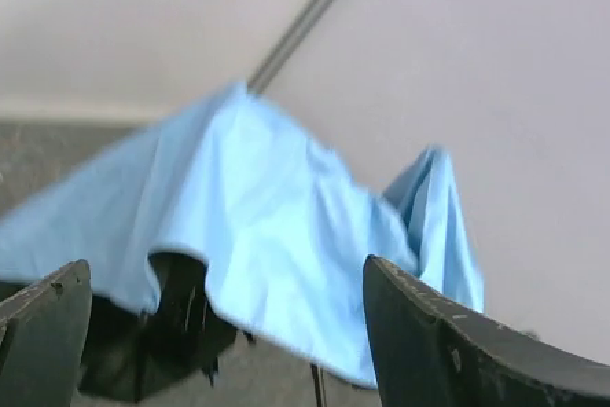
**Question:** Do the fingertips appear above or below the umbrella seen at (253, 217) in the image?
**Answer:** In the image, the fingertips are below the umbrella seen at (253, 217).

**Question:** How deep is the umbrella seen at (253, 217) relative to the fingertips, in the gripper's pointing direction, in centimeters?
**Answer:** That'd be 9.8 cm.

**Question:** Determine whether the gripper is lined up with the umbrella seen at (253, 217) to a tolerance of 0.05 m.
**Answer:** no

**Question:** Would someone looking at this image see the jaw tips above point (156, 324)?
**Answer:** Yes.

